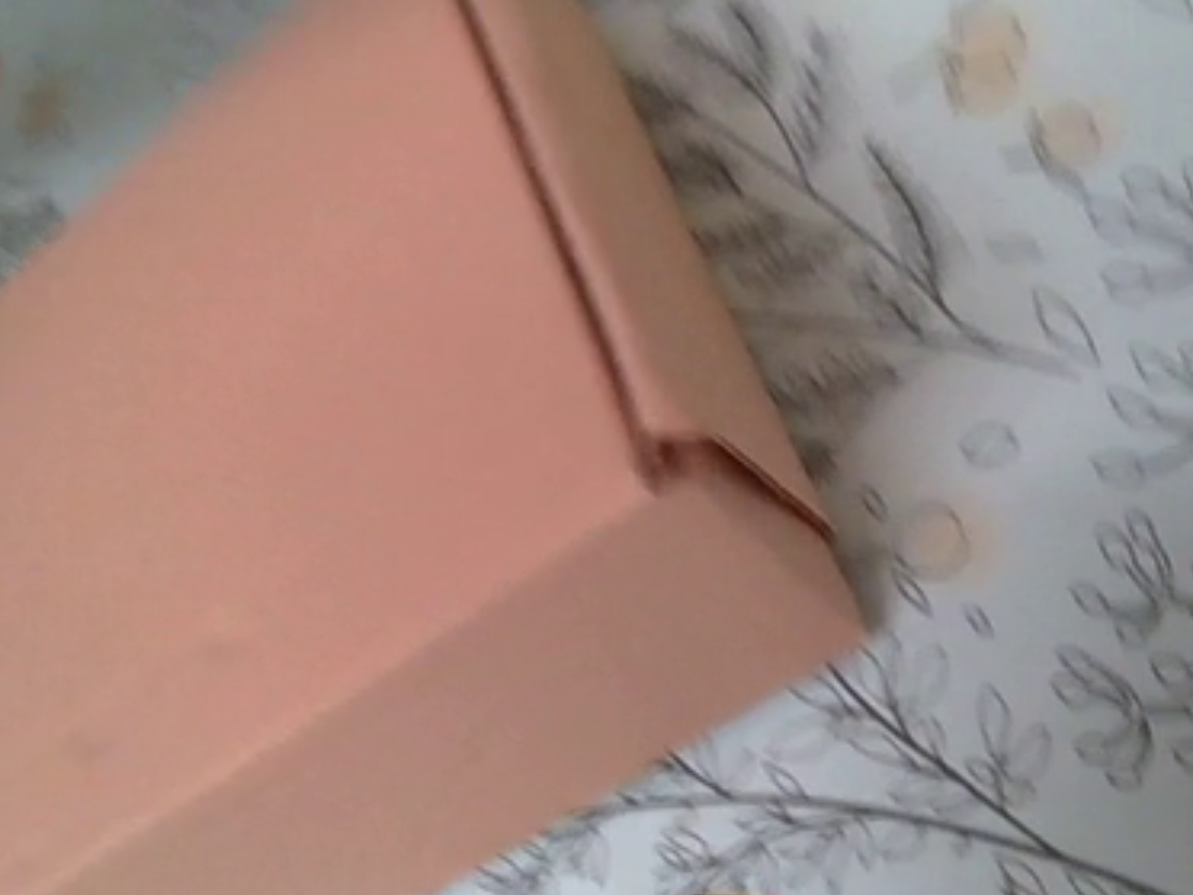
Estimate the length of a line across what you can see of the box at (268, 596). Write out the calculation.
Real size: about 11.6 cm
Endpoints: (62, 235), (435, 887)
Apparent size = sqrt((435 - 62)^2 + (887 - 235)^2) = 751 px
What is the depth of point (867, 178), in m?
0.17
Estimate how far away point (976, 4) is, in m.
0.17
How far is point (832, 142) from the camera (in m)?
0.18
